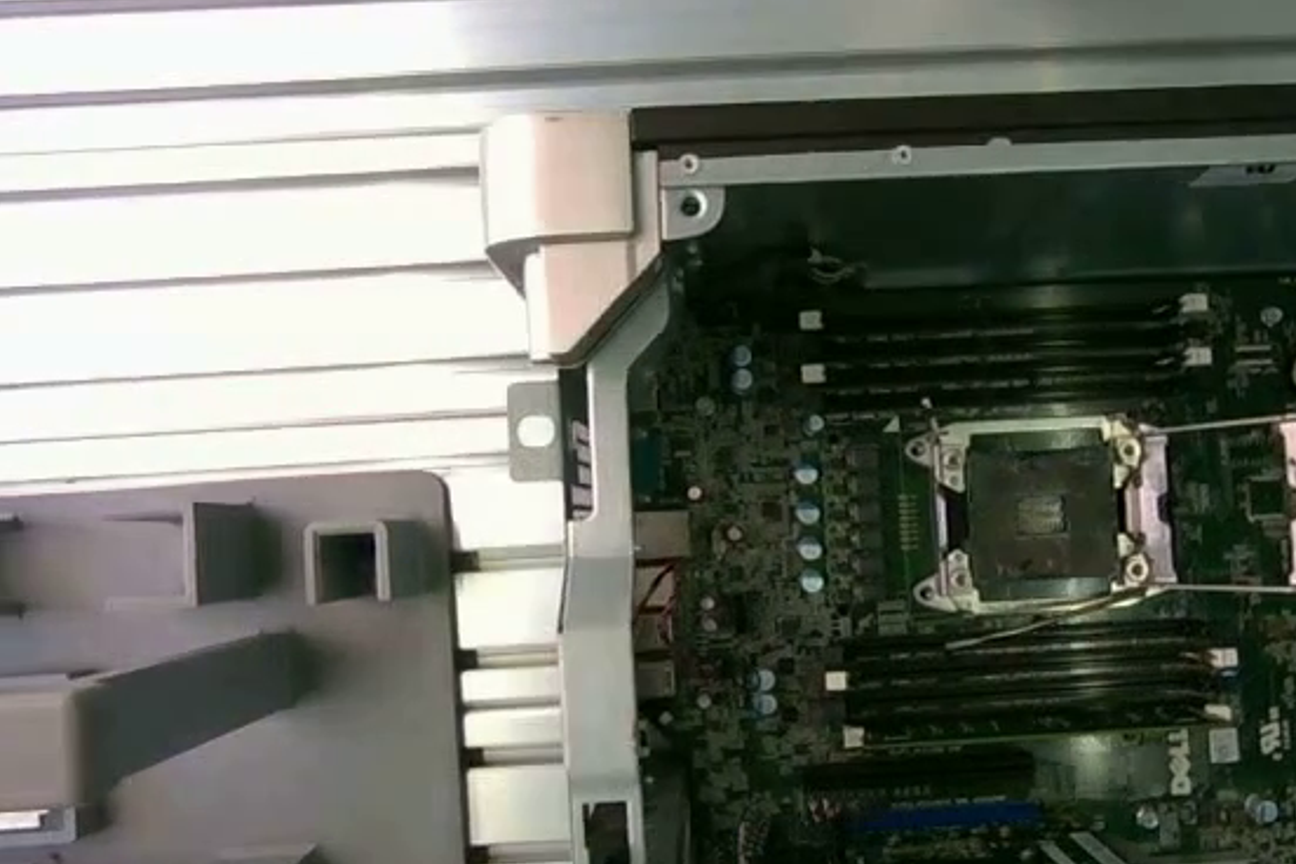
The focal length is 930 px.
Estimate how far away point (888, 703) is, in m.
0.359
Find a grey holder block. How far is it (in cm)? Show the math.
Position in the image: (219, 536)
Opposite edges: (181, 510), (184, 607)
Size in pixels = √((184 − 181)² + (607 − 510)²) = 97 px
Real size ≈ 3.5 cm
Distance = focal length × real size / size in pixels = 930 × 3.5 / 97 = 33.6 cm
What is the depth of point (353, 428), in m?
0.379
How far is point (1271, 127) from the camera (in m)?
0.217
